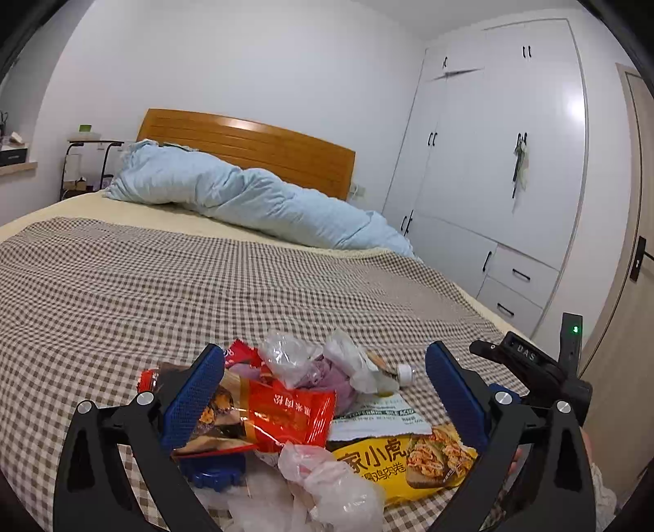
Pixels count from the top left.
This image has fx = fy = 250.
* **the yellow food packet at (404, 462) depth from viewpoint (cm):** 16.6
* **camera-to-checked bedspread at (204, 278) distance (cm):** 44.3
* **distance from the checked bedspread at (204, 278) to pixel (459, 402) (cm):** 46.4
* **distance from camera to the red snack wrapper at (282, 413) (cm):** 15.8
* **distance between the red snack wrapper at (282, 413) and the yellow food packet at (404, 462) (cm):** 11.9
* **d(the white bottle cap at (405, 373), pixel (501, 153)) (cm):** 153.4
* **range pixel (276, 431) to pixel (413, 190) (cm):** 212.1
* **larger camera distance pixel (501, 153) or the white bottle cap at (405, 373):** pixel (501, 153)
